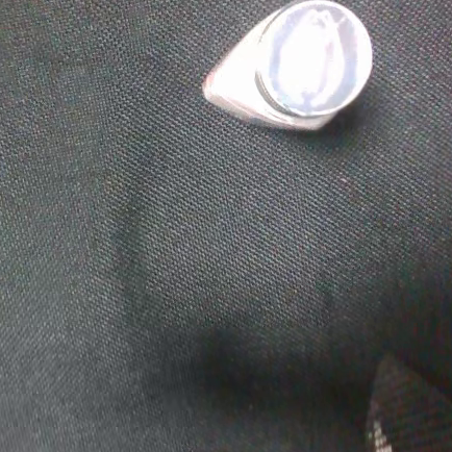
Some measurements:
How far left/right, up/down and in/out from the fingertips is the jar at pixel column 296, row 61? 4.1 centimeters right; 5.5 centimeters up; 7.9 centimeters forward
